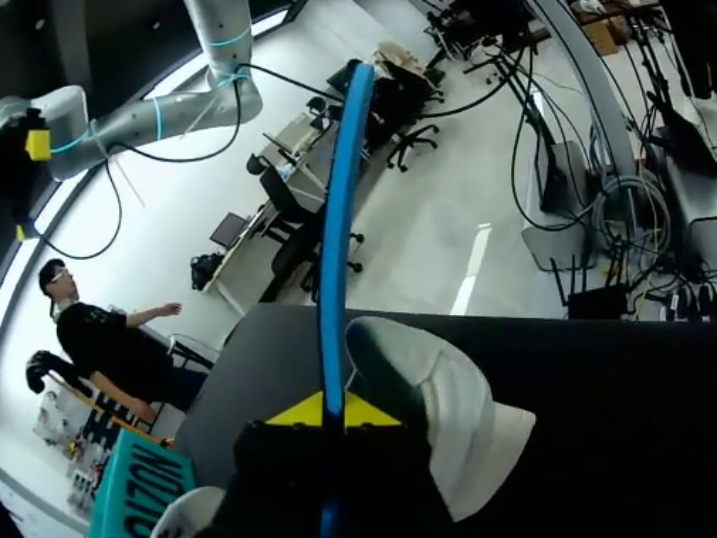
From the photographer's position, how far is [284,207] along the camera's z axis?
2.074m

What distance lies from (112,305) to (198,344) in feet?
3.363

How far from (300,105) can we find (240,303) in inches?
105.35

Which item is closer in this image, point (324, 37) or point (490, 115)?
point (490, 115)

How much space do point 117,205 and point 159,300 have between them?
3.763 ft

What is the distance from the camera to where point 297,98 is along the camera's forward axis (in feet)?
11.570

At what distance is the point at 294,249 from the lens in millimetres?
2148

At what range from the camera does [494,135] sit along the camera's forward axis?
1.984m

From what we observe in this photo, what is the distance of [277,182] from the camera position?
203.8cm

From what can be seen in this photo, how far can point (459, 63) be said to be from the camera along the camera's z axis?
4.077m

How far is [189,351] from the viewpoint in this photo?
2.501m

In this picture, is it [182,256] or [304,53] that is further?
[304,53]

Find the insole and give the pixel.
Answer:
(337, 226)

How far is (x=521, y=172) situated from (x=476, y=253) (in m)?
0.622

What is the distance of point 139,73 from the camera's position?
2.139m

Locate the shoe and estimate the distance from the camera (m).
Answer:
(443, 396), 0.117 m

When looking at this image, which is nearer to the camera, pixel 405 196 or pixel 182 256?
pixel 405 196

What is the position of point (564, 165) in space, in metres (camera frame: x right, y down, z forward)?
(0.698, -0.355, 0.788)

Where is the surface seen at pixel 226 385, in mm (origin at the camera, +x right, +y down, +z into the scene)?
(-272, 241, 545)
